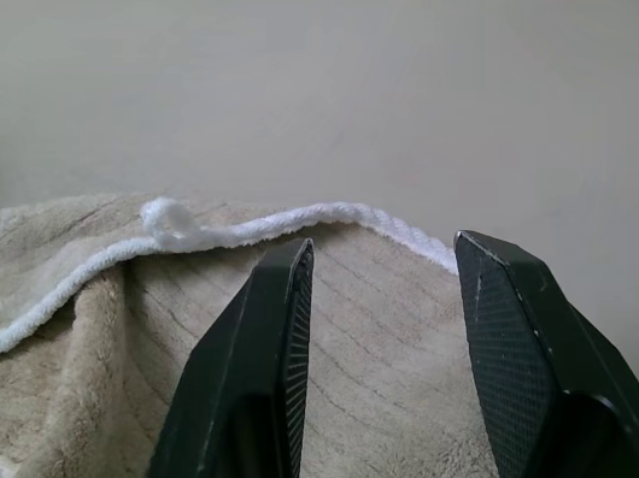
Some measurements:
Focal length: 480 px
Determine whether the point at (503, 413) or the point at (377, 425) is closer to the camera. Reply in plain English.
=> The point at (503, 413) is the nearer one.
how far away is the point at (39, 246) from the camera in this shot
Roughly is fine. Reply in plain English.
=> About 24 cm from the camera.
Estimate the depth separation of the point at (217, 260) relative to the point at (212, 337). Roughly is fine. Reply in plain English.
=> It's 14 cm farther away.
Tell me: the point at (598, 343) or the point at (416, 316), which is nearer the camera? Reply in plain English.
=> That would be the point at (598, 343).
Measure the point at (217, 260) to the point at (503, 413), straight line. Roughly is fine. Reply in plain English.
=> They're about 16 cm apart.
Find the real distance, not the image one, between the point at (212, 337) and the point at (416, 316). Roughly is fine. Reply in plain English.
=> Just about 14 cm.
